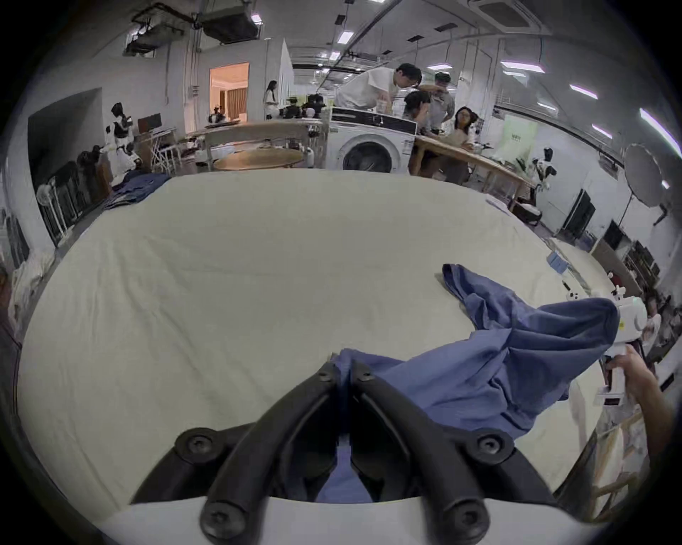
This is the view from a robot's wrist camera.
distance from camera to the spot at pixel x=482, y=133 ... 411.4 cm
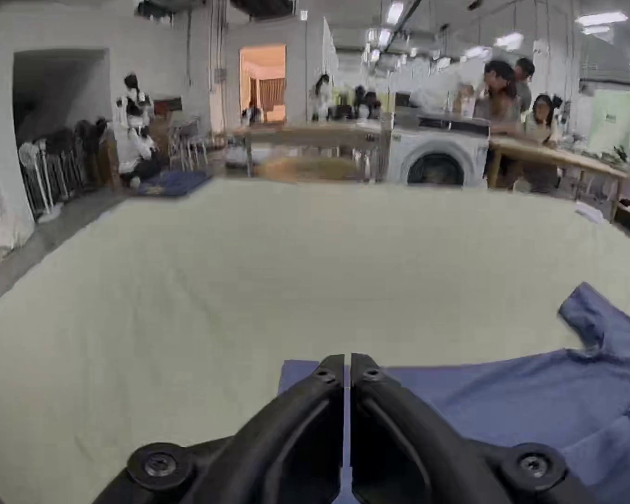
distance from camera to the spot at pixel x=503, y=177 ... 181.9 cm
